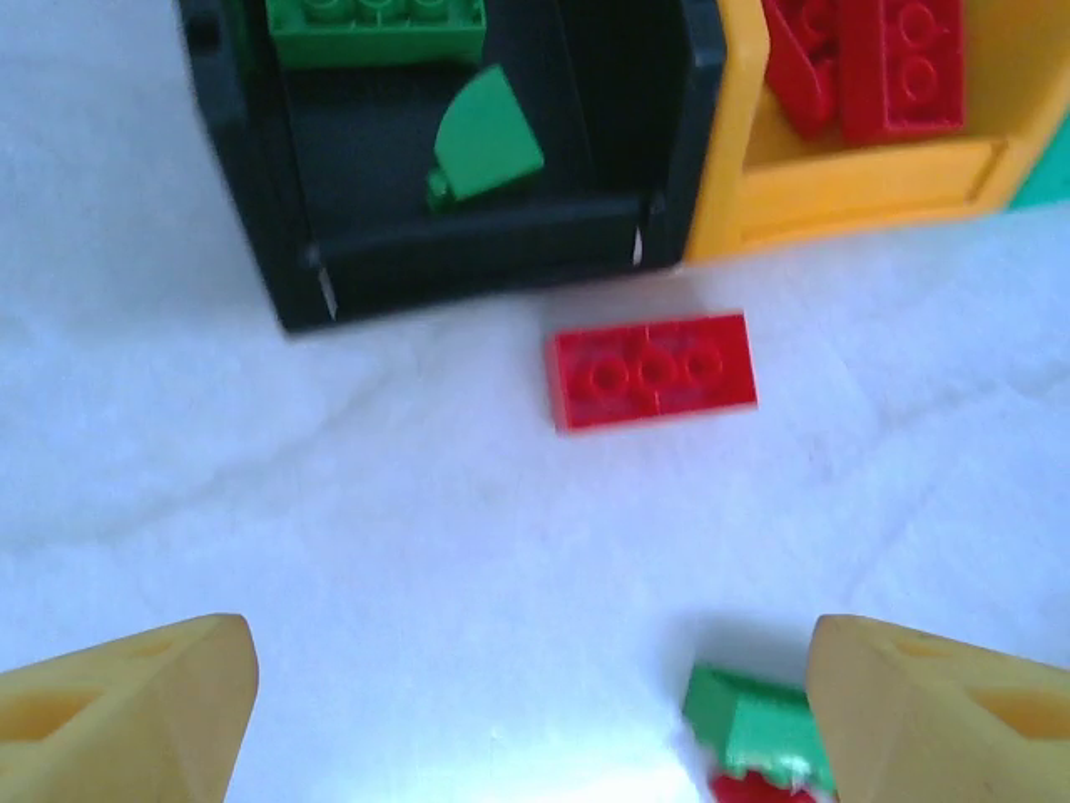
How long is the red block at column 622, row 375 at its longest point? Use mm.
66
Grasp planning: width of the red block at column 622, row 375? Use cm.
3
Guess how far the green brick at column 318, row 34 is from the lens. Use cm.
19
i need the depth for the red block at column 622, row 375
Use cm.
21
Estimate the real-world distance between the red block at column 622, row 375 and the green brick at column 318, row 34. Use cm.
14
